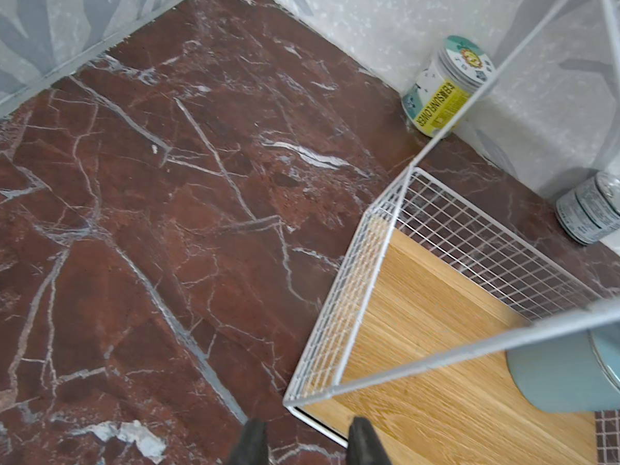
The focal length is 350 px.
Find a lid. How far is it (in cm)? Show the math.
Position in the image: (467, 60)
Endpoints: (443, 42), (487, 79)
Size in pixels = sqrt((487 - 443)^2 + (79 - 42)^2) = 57 px
Actual size: about 6.6 cm
Depth = focal length * actual size / size in pixels = 350 * 6.6 / 57 = 40.5 cm
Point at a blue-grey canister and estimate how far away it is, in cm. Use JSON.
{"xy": [601, 368], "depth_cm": 26.7}
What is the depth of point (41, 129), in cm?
27.9
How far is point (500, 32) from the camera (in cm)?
42.2
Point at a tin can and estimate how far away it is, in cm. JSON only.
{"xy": [598, 206], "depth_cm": 45.3}
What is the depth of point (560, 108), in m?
0.452
